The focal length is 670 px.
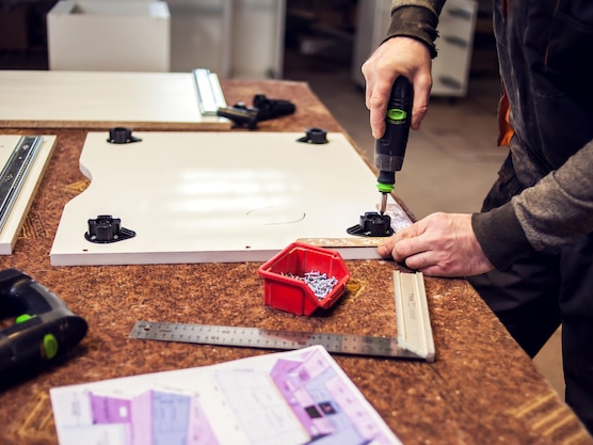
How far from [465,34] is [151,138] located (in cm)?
379

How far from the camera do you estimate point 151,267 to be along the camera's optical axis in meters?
1.02

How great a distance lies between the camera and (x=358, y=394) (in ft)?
2.45

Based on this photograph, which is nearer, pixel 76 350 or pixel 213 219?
pixel 76 350

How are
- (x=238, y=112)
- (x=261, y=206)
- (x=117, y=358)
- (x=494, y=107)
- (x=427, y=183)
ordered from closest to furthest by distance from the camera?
(x=117, y=358) → (x=261, y=206) → (x=238, y=112) → (x=427, y=183) → (x=494, y=107)

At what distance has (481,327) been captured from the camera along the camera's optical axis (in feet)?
2.96

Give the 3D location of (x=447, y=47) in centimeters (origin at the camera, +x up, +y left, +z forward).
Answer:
(127, -110, 491)

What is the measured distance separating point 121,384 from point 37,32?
1808 millimetres

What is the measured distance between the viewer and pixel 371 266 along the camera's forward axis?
3.48 feet

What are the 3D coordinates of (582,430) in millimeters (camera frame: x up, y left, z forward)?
(-218, -301, 711)

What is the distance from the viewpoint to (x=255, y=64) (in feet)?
14.3

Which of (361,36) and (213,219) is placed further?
(361,36)

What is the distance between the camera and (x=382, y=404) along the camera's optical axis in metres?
0.74

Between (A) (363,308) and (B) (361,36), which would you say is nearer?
(A) (363,308)

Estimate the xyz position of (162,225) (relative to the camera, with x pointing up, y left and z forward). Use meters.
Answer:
(-0.01, 0.22, 1.10)

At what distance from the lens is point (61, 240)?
103 cm

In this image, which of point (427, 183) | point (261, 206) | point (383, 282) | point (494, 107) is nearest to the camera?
point (383, 282)

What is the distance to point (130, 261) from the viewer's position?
1.02 meters

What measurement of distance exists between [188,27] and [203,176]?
3.07 m

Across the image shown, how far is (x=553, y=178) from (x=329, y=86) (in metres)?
4.69

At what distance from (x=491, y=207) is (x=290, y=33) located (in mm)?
5759

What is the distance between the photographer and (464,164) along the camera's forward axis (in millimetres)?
3988

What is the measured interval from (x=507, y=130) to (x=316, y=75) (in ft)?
15.1
